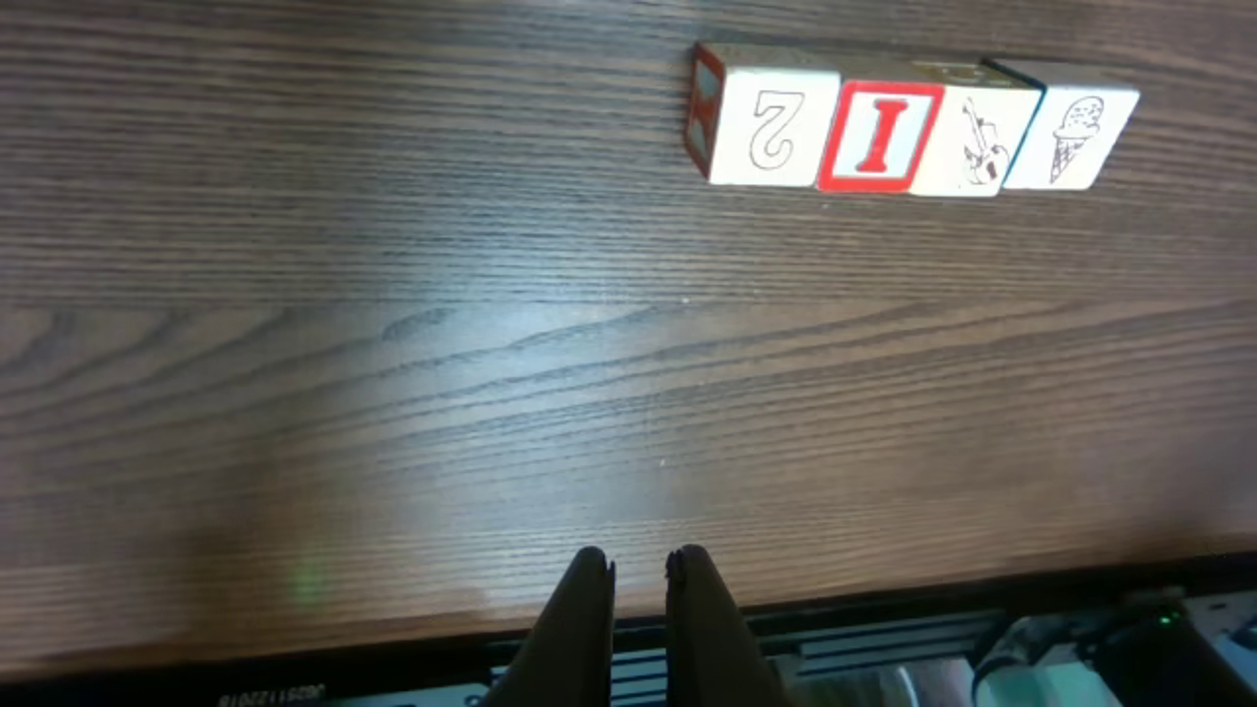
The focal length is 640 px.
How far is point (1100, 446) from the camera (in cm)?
33.0
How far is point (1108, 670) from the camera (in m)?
0.387
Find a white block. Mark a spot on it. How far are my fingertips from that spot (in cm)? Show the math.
Where the fingertips would meet: at (624, 581), depth: about 9.5 cm
White block: at (766, 87), depth: about 15.6 cm
Ahead = object depth - fingertip depth = 15.6 - 9.5 = 6.1 cm
Right of the fingertips: about 3.4 cm
Down from the fingertips: about -9.9 cm
Distance = sqrt(ahead^2 + right^2 + down^2) = sqrt(6.1^2 + 3.4^2 + (-9.9)^2) = 12.1 cm
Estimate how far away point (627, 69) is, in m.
0.177
